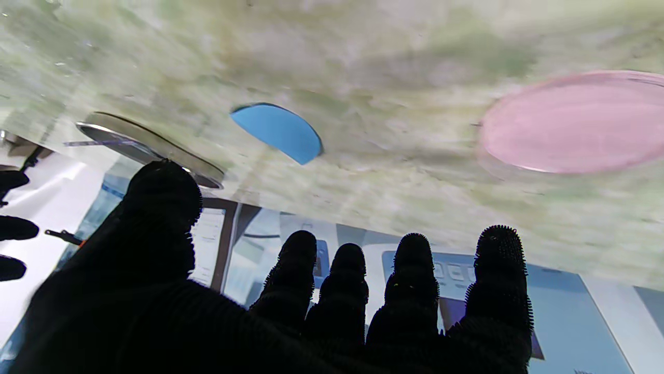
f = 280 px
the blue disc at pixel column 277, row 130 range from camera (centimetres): 22.9
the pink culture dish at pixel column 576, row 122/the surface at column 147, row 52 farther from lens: surface at column 147, row 52
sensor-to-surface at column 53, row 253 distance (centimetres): 94.8
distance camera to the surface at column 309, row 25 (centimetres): 12.9
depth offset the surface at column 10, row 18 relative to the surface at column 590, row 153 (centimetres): 4.8
